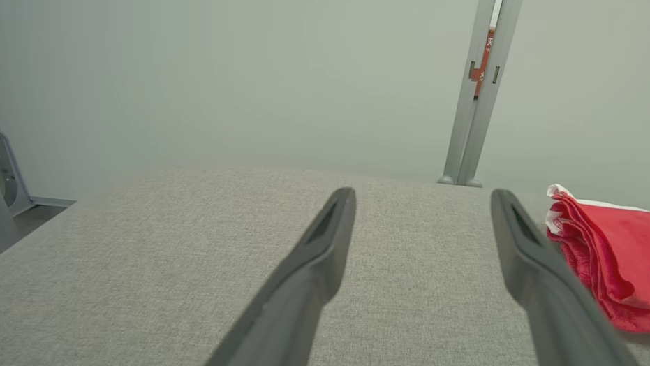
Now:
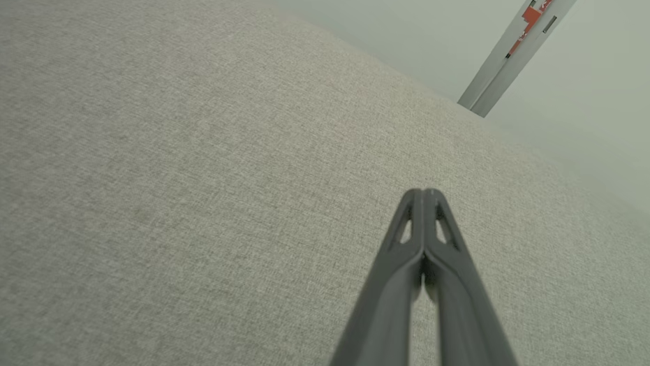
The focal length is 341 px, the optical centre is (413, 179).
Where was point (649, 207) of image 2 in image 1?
out of view
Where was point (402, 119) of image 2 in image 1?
[375, 231]
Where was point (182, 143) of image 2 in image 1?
[166, 356]
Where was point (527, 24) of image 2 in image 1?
[476, 82]
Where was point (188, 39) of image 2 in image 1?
[163, 241]
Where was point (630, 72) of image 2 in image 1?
[591, 82]
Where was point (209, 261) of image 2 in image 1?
out of view
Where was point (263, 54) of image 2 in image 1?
[233, 224]
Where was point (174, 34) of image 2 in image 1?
[150, 241]
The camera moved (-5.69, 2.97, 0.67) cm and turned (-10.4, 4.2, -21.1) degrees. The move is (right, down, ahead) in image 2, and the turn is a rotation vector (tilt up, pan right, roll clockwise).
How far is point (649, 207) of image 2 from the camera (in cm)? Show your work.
Same point in image 1: out of view, so can't triangulate
Estimated depth: about 91.4 cm
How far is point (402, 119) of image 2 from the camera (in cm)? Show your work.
Same point in image 1: (375, 231)
Lens distortion: small
Without the rotation = (375, 231) rotated by (10.4, -4.2, 21.1) degrees = (345, 149)
Parallax in x = 345 - 402 = -57 px
Pixels from centre = 345 - 413 = -68 px
Depth = (focal length * move right - pixels from centre * move ahead) / parallax = (341 * (-5.69) - (-68) * 0.67) / (-57) = (-1940.29 - (-45.56)) / (-57) = -1894.73 / (-57) = 33.2 cm
